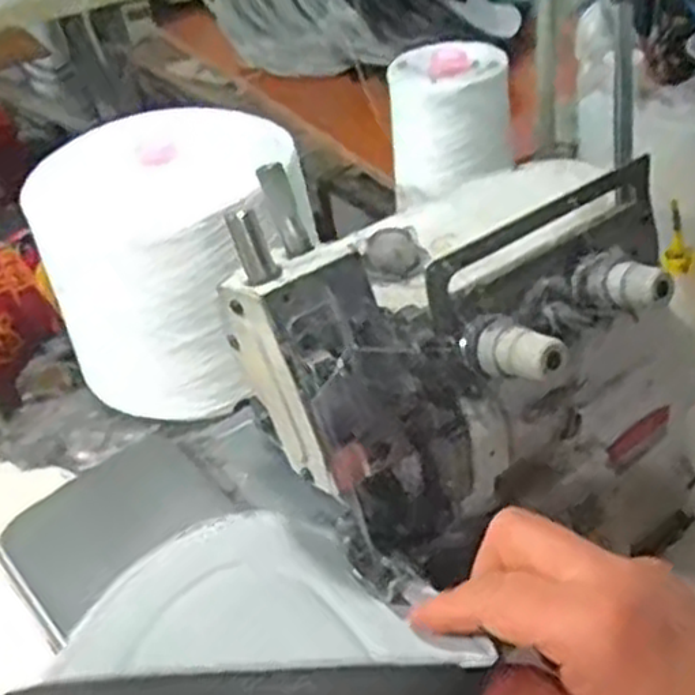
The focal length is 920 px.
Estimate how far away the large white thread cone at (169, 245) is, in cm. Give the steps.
Opposite edges: (169, 108), (169, 420)
Real size ~ 20.3 cm
Apparent size = 420 - 108 = 312 px
Distance = focal length * real size / apparent size = 920 * 20.3 / 312 = 59.9 cm
